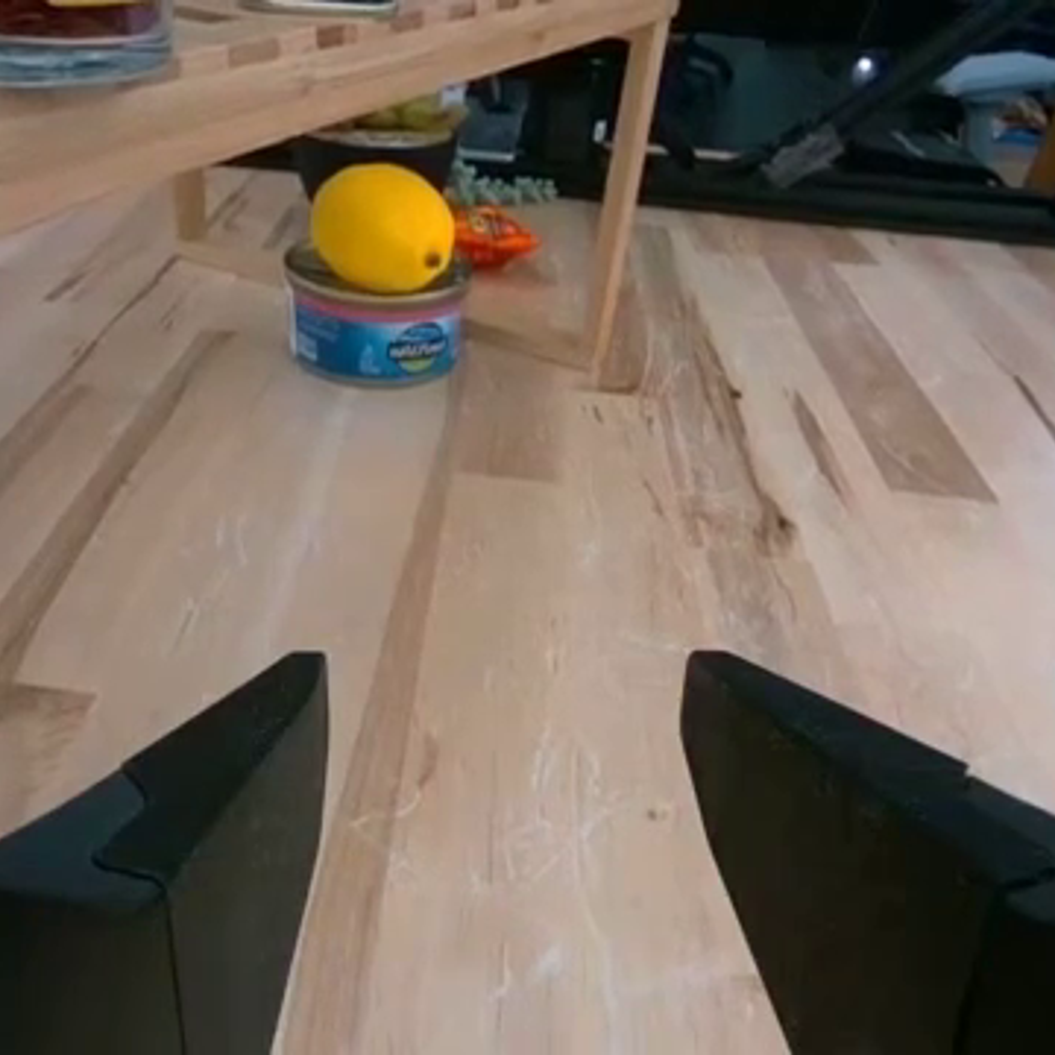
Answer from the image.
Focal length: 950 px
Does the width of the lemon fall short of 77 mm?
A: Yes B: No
A
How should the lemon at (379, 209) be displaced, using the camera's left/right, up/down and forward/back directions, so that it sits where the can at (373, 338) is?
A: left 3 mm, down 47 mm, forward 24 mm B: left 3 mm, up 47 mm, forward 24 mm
A
